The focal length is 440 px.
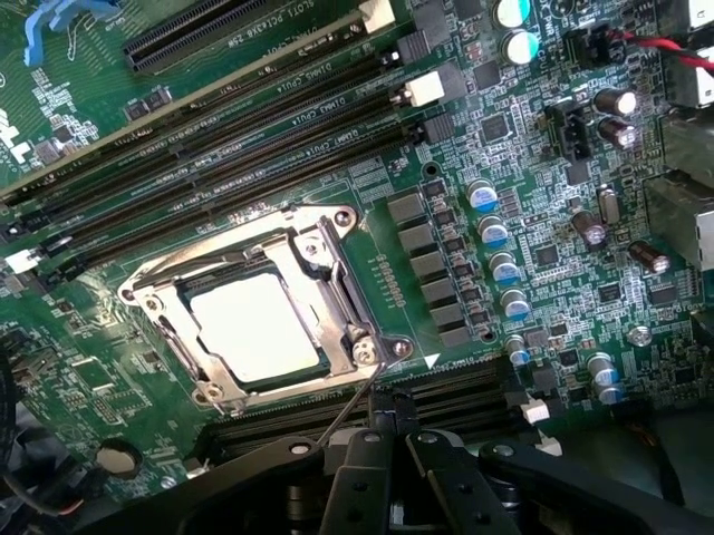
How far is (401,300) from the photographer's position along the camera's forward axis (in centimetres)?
15.9

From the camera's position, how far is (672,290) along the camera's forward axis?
14.5 cm

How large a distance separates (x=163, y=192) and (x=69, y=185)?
35 mm

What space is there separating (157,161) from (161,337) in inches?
3.02

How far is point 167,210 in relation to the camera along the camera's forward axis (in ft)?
0.499

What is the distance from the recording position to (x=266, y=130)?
13.6 centimetres

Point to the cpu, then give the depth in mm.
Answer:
(254, 324), 163 mm

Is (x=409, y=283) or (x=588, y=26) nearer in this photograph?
(x=588, y=26)

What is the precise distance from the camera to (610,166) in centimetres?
13.0

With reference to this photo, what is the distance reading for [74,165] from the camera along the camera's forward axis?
0.144 m

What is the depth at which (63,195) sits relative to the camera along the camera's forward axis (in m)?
0.154

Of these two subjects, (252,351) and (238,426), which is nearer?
(252,351)

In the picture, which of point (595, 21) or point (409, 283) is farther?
point (409, 283)

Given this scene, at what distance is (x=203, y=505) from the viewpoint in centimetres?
7.9

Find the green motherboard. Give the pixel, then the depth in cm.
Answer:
(468, 146), 13.2 cm

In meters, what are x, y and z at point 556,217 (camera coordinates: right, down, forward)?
(0.063, -0.017, 0.138)

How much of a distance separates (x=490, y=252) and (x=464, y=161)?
0.106ft

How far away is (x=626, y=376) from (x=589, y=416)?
0.023 meters

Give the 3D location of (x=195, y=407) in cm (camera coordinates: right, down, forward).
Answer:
(-7.3, 6.2, 19.9)
